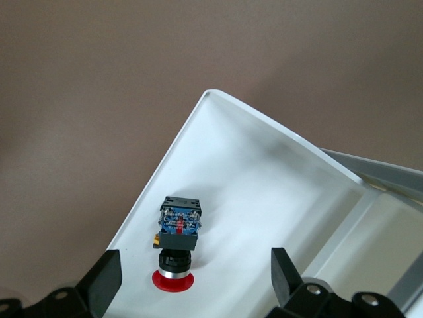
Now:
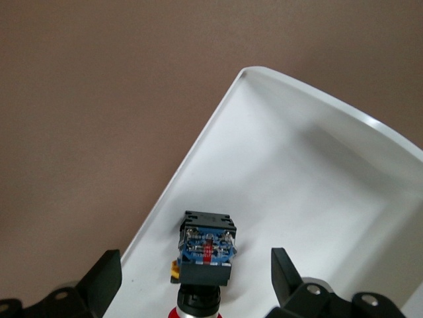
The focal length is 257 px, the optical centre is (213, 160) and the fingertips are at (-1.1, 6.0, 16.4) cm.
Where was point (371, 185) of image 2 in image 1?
[310, 177]
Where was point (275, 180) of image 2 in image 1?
[234, 173]
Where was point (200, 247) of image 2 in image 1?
[173, 221]
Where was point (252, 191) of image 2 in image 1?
[216, 181]
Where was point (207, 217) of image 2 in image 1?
[181, 201]
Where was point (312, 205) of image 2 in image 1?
[264, 192]
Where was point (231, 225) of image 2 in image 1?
[198, 206]
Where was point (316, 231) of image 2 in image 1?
[268, 212]
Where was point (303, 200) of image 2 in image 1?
[257, 188]
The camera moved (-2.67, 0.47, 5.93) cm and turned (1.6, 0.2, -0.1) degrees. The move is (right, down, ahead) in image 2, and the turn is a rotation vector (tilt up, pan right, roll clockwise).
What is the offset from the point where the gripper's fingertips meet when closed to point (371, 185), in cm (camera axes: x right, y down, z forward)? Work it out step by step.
Same point in image 1: (310, 177)
Lens distortion: small
Corrected for the turn = (310, 177) rotated by (-1.6, -0.2, 0.1) degrees = (309, 184)
Shift in x = 309 - 371 = -62 px
Pixels from centre = 309 - 213 = 96 px
Depth = (focal length * move right - pixels from centre * move ahead) / shift = (257 * (-2.67) - 96 * 5.93) / (-62) = (-686.19 - 569.28) / (-62) = -1255.47 / (-62) = 20.2 cm
Right of the camera: about 12.6 cm
Down from the camera: about 2.0 cm
From the fingertips = (right, down, depth) - fingertips = (12.6, 2.0, 20.2) - (-1.1, 6.0, 16.4) = (13.7, -4.0, 3.8) cm
Is that point where the fingertips would close? no
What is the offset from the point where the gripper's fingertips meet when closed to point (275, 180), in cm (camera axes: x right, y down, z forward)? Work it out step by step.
Same point in image 1: (234, 173)
Lens distortion: small
Corrected for the turn = (234, 173) rotated by (-1.6, -0.2, 0.1) degrees = (233, 180)
Shift in x = 233 - 275 = -42 px
Pixels from centre = 233 - 213 = 20 px
Depth = (focal length * move right - pixels from centre * move ahead) / shift = (257 * (-2.67) - 20 * 5.93) / (-42) = (-686.19 - 118.6) / (-42) = -804.79 / (-42) = 19.2 cm
Right of the camera = (x - centre x) * depth / focal length = (275 - 213) * 19.2 / 257 = 4.6 cm
Down from the camera = (y - centre y) * depth / focal length = (180 - 160) * 19.2 / 257 = 1.5 cm
From the fingertips = (right, down, depth) - fingertips = (4.6, 1.5, 19.2) - (-1.1, 6.0, 16.4) = (5.7, -4.5, 2.8) cm
Is that point where the fingertips would close? no
